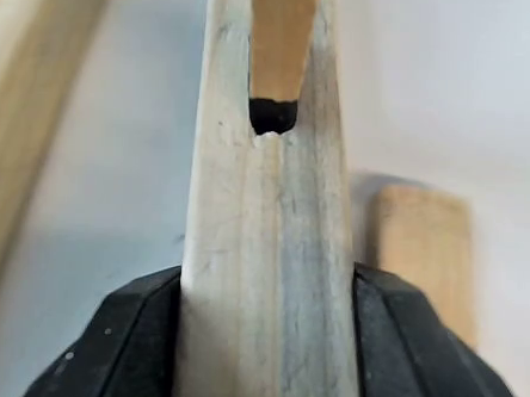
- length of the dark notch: 1.2 cm
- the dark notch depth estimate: 9.3 cm
